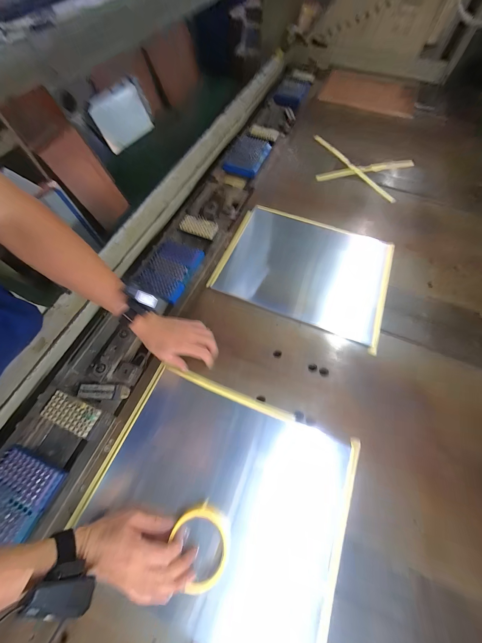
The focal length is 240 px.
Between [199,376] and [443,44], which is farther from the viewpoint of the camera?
[443,44]

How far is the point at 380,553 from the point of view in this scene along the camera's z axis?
0.380m

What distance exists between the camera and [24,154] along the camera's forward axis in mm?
1131

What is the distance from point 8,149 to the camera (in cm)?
110.1

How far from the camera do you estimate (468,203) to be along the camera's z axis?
2.558ft

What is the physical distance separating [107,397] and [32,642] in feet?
1.096

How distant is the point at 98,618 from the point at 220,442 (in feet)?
1.227

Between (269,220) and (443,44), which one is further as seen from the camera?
(443,44)

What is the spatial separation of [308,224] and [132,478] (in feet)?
2.776

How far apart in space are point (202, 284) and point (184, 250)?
0.338ft

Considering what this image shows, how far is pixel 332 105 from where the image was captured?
1004 mm

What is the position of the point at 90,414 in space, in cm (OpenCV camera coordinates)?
(-28.9, 17.9, 45.2)

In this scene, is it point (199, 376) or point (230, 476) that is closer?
point (199, 376)

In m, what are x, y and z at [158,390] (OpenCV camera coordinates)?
(-0.258, 0.215, 0.734)

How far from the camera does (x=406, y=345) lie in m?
0.533

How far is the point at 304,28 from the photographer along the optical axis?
1.209 m

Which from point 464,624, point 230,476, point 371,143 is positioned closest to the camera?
point 464,624

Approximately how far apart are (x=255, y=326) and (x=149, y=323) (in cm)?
23.3

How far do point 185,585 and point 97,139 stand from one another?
8.893 ft

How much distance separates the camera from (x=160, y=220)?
0.673 metres

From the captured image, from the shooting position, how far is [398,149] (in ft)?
3.213

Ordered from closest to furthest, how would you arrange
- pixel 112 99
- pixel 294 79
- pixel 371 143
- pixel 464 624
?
pixel 464 624 < pixel 371 143 < pixel 294 79 < pixel 112 99

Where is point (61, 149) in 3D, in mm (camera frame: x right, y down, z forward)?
(-1066, -1021, 1393)
